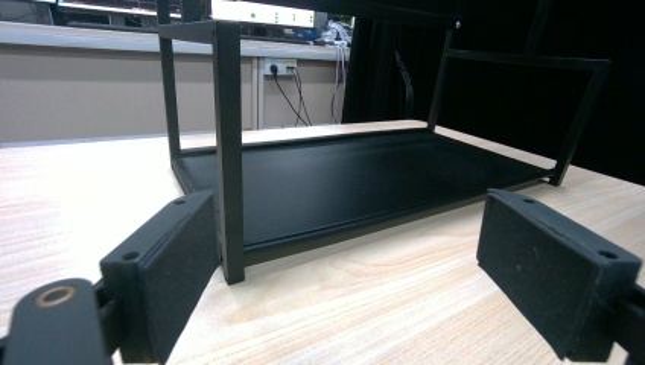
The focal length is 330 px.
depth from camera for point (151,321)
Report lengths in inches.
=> 2.6 inches
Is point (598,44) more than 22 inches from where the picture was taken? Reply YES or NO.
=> YES
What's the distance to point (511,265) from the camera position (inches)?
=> 3.3 inches
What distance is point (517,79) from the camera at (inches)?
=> 38.3 inches
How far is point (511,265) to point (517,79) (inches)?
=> 42.8 inches
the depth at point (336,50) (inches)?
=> 70.2 inches
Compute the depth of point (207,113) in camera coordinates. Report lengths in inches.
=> 58.3 inches
